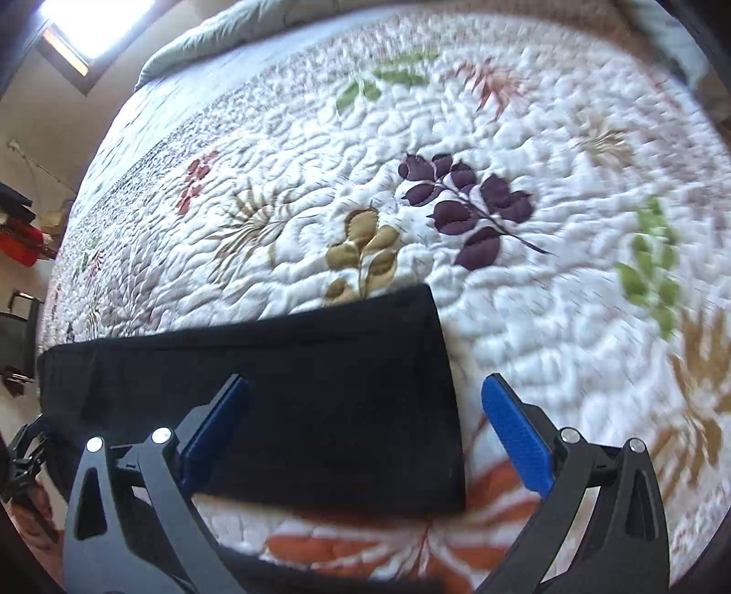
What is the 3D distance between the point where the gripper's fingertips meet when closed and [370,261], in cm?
6.0

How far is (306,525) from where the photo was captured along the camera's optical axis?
0.112 meters

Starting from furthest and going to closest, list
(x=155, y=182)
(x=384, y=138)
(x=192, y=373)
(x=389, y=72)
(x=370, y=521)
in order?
(x=155, y=182) > (x=389, y=72) > (x=384, y=138) > (x=192, y=373) > (x=370, y=521)

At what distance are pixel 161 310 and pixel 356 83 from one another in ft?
0.891

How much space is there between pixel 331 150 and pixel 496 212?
0.415ft

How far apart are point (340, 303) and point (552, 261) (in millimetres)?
113

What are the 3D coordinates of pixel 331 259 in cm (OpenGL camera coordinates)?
(-2.0, 2.3, -15.4)

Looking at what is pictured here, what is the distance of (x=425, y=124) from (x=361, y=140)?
4.8 cm

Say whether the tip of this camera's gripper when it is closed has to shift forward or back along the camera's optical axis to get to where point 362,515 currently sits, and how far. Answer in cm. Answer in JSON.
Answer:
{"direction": "back", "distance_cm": 2.3}

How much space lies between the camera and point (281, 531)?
0.374 ft

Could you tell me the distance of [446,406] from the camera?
0.364 ft

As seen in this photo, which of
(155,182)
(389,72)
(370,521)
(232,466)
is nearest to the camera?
(370,521)

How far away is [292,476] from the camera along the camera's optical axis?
11.8cm

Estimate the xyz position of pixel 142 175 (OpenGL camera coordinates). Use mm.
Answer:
(-396, 221, -334)

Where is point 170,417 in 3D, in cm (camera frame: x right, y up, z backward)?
(-13.9, -8.2, -14.9)

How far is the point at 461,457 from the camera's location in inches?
4.10

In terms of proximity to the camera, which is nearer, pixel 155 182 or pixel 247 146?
pixel 247 146

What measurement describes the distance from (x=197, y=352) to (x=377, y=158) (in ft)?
0.567

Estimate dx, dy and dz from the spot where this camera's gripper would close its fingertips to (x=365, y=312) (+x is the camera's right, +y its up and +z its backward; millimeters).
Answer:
(-2, 31, -1)

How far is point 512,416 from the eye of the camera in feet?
0.266

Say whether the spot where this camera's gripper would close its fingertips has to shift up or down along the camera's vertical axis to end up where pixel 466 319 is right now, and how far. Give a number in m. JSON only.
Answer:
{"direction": "up", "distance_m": 0.028}

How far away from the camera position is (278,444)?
12.4 centimetres

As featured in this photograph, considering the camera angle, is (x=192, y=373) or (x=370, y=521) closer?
(x=370, y=521)

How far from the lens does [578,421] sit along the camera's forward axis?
0.305ft

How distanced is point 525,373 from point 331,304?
0.334 ft

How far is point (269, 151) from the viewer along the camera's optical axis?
211mm

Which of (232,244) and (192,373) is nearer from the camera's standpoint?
(192,373)
